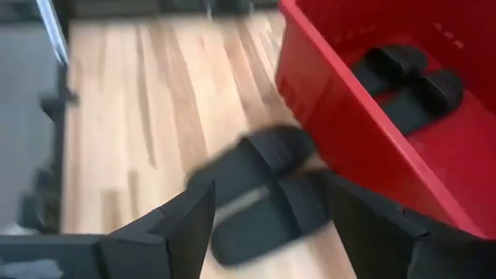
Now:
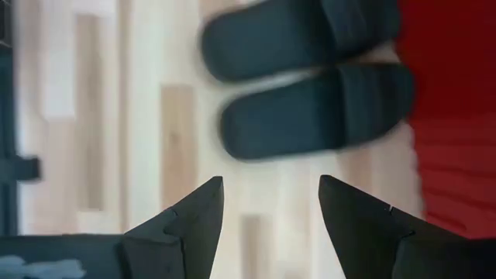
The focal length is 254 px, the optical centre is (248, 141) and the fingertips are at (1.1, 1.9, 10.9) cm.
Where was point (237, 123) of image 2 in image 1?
[226, 236]
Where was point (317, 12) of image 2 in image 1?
[254, 152]
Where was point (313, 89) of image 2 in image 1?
[269, 201]
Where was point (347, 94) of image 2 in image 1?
[291, 198]
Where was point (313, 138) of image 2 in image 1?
[280, 232]
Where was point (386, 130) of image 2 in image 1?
[328, 214]
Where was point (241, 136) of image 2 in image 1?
[229, 247]
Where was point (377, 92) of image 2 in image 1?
[311, 191]
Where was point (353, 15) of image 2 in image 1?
[277, 146]
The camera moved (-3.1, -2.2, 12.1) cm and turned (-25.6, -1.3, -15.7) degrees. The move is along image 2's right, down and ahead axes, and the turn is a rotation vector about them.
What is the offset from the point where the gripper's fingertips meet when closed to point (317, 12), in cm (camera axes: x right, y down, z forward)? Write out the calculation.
Match in image 1: (254, 152)
Lens distortion: small
With the camera's turn undone = (254, 152) rotated by (25.6, 1.3, 15.7) degrees = (274, 36)
Shift in x = 274 - 317 = -43 px
Pixels from centre = 274 - 248 = 26 px
Depth = (focal length · move right - pixels from centre · move ahead) / shift = (254 · (-3.1) - 26 · 12.1) / (-43) = (-787.4 - 314.6) / (-43) = -1102 / (-43) = 25.6 cm
Right of the camera ≈ 7.0 cm
Down from the camera ≈ -13.2 cm
From the fingertips = (right, down, depth) - fingertips = (7.0, -13.2, 25.6) - (1.1, 1.9, 10.9) = (5.9, -15.1, 14.7) cm
Between the fingers? no
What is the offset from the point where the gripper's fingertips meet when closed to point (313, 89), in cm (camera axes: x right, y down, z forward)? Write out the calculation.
Match in image 1: (269, 201)
Lens distortion: small
With the camera's turn undone = (269, 201) rotated by (25.6, 1.3, 15.7) degrees = (273, 91)
Shift in x = 273 - 313 = -40 px
Pixels from centre = 273 - 248 = 25 px
Depth = (focal length · move right - pixels from centre · move ahead) / shift = (254 · (-3.1) - 25 · 12.1) / (-40) = (-787.4 - 302.5) / (-40) = -1089.9 / (-40) = 27.2 cm
Right of the camera = (x - centre x) · depth / focal length = (313 - 248) · 27.2 / 254 = 7.0 cm
Down from the camera = (y - centre y) · depth / focal length = (89 - 141) · 27.2 / 254 = -5.6 cm
From the fingertips = (right, down, depth) - fingertips = (7.0, -5.6, 27.2) - (1.1, 1.9, 10.9) = (5.9, -7.5, 16.3) cm
Between the fingers? no
